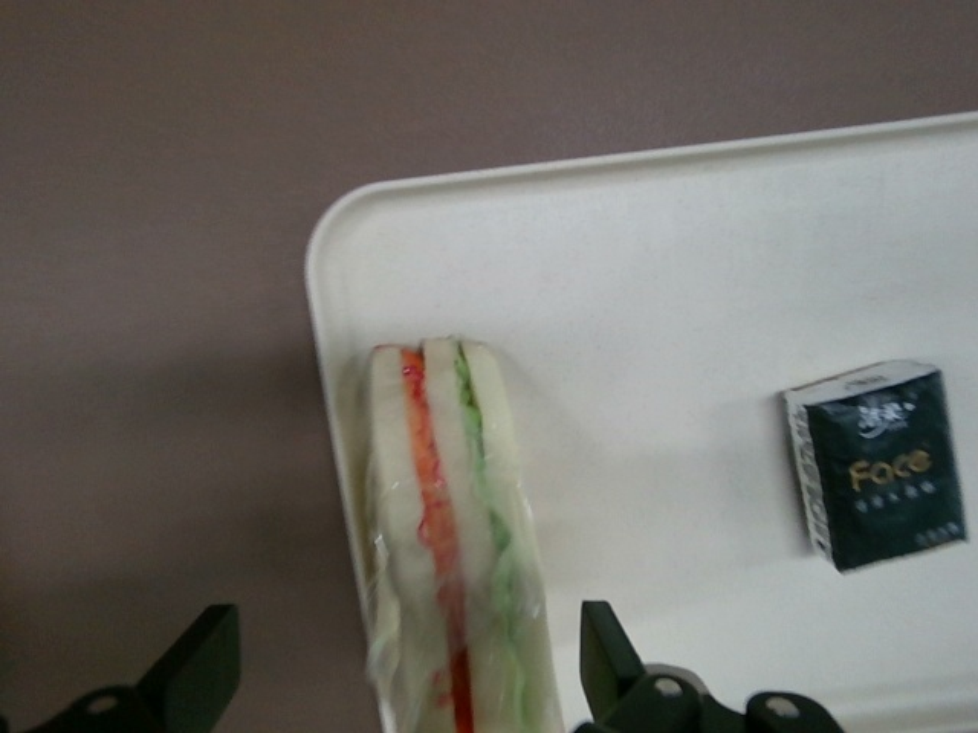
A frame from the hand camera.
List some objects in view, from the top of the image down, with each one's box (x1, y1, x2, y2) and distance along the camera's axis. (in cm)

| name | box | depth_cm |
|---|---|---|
| white tray | [307, 115, 978, 733] | 24.4 |
| wrapped sandwich | [365, 339, 562, 733] | 17.3 |
| dark green tissue pack | [784, 360, 967, 571] | 22.7 |

